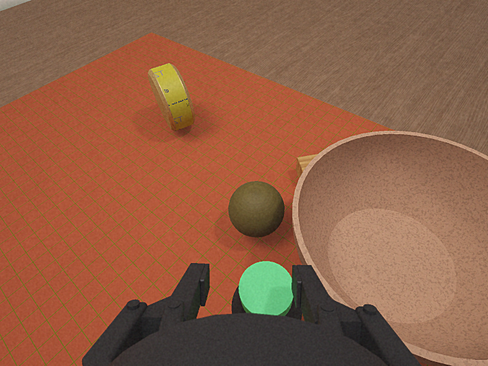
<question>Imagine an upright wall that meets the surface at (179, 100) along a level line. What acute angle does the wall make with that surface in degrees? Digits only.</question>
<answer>25</answer>
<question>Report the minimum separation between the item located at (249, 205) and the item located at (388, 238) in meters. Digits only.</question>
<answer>0.02</answer>
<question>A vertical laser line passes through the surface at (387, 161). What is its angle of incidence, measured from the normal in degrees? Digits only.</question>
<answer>70</answer>
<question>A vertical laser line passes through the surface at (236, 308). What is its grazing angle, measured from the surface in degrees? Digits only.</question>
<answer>23</answer>
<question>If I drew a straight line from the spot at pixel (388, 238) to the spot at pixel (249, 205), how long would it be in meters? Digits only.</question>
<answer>0.14</answer>
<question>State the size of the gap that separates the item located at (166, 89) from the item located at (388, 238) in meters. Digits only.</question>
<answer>0.19</answer>
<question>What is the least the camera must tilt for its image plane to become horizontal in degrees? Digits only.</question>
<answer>38</answer>
